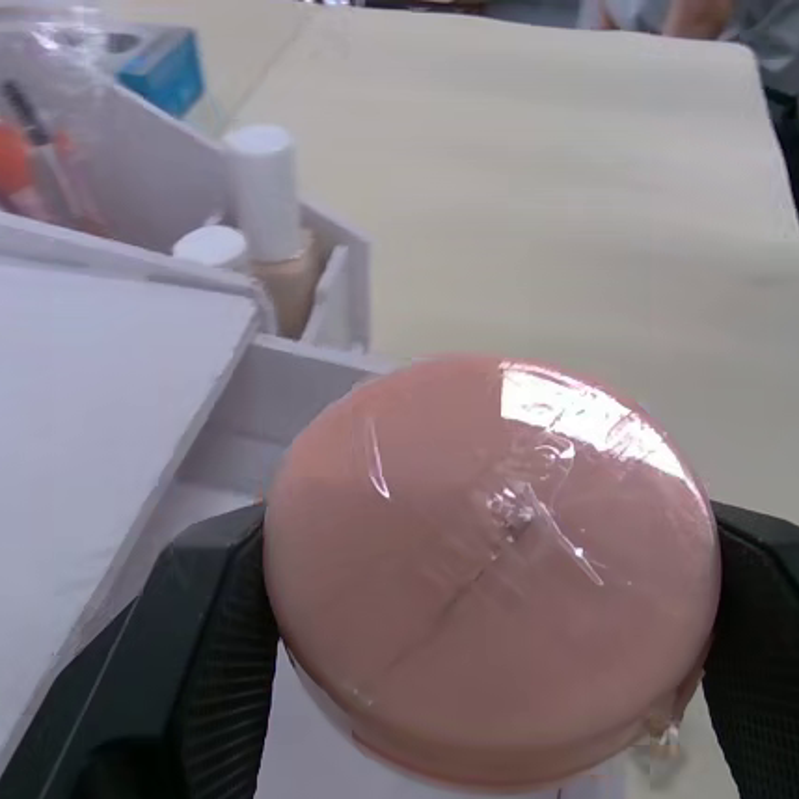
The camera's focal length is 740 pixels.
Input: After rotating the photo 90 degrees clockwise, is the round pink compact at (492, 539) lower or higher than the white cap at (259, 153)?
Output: lower
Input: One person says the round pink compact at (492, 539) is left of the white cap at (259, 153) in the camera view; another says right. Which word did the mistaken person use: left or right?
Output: left
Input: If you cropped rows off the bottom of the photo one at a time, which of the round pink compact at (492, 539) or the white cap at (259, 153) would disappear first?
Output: the round pink compact
